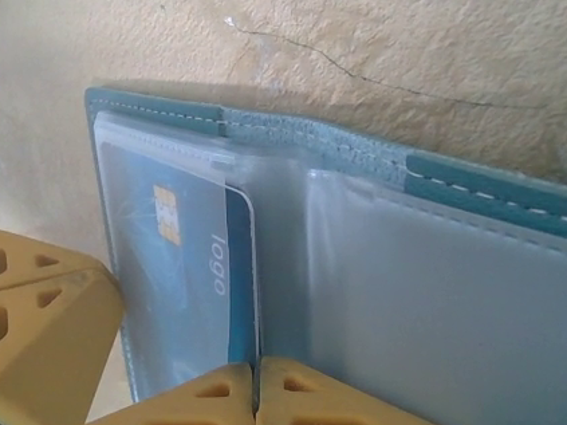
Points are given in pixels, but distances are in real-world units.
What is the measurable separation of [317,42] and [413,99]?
0.018 metres

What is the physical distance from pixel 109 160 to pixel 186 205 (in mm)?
32

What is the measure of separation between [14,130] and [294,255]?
0.498 feet

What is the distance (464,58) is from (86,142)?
0.116m

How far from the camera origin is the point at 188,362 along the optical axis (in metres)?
0.114

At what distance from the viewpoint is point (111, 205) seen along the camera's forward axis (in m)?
0.123

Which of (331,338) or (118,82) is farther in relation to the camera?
(118,82)

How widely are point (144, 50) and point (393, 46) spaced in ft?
0.209

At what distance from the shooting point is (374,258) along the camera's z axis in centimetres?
7.7

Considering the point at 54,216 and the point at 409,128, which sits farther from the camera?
the point at 54,216

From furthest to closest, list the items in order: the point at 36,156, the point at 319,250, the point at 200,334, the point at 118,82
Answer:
the point at 36,156 → the point at 118,82 → the point at 200,334 → the point at 319,250

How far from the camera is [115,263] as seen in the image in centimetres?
13.1

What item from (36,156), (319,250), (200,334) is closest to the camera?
(319,250)

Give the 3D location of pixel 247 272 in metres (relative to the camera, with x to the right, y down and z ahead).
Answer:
(-0.006, 0.010, 0.091)

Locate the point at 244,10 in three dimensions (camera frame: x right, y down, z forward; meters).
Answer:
(-0.007, -0.035, 0.089)

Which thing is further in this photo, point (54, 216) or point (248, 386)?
point (54, 216)

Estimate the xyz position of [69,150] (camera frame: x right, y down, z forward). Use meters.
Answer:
(-0.067, -0.019, 0.162)

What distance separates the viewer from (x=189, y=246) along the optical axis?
10.0 centimetres

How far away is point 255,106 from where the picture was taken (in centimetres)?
9.5

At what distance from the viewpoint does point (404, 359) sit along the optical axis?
0.079 metres

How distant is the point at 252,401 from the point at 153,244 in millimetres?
46

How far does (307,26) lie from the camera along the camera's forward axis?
3.19 inches

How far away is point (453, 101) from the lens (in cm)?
6.9
